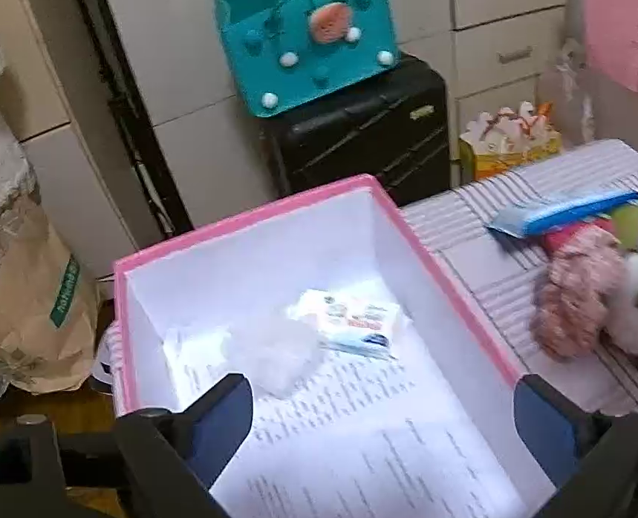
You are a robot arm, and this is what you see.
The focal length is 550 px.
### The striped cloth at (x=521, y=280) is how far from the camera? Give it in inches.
approximately 18.0 inches

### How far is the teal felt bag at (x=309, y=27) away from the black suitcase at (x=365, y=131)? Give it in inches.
approximately 8.8 inches

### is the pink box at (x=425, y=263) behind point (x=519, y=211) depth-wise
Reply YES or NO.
NO

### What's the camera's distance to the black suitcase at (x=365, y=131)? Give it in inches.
approximately 39.0 inches

